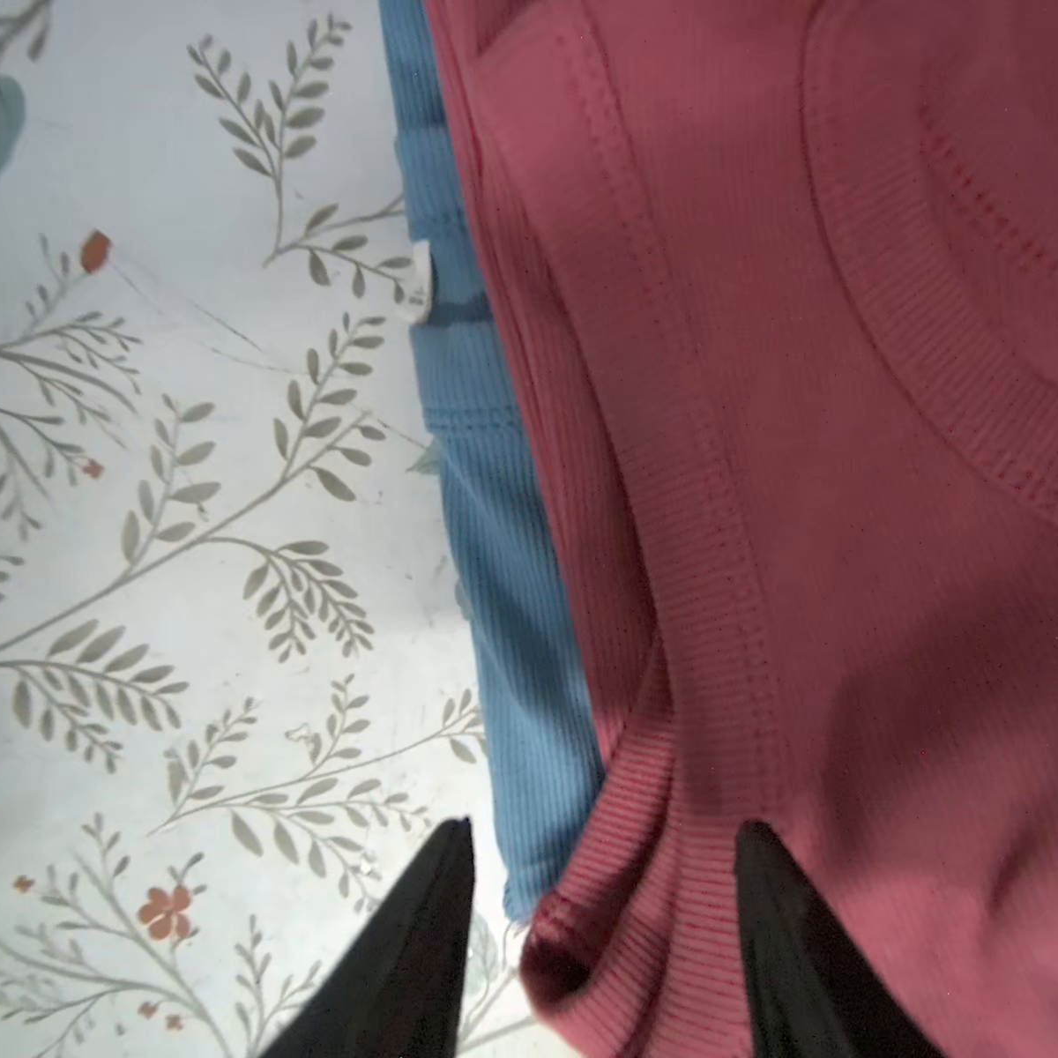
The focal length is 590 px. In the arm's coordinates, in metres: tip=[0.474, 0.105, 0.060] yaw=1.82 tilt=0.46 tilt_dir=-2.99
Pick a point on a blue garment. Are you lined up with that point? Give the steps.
Blue garment: at (546, 758)
Going straight down, the gripper lands at: (611, 801)
Gap right in the picture ≈ -0.013 m
Gap up in the picture ≈ 0.004 m
Picture right, in the arm's axes = (cos(yaw), sin(yaw)) = (cos(1.82), sin(1.82)) = (-0.247, 0.969)
Picture up, in the arm's axes = (-sin(yaw), cos(yaw)) = (-0.969, -0.247)
Move = gap right × picture right + gap up × picture up = -0.013 × (-0.247, 0.969) + 0.004 × (-0.969, -0.247) = (-0.001, -0.014) m
Target = tip + move = (0.474, 0.105) + (-0.001, -0.014) = (0.473, 0.091) m
Length of the move = √((-0.001)² + (-0.014)²) = 0.014 m
Lined up (within 0.02 m)? 0.014 < 0.02, so yes
